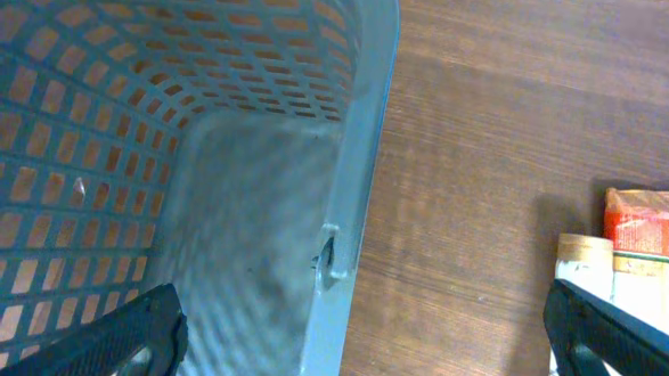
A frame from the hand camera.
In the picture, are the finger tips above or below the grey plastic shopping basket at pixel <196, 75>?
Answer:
In the picture, the finger tips are below the grey plastic shopping basket at pixel <196, 75>.
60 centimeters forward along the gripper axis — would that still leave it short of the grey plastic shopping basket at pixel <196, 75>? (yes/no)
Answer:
No.
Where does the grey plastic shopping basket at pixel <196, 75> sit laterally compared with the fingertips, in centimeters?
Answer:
Lining my fingers up with the grey plastic shopping basket at pixel <196, 75> takes a sideways move of 16.5 centimeters to the left.
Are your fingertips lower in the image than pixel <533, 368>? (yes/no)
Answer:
No.
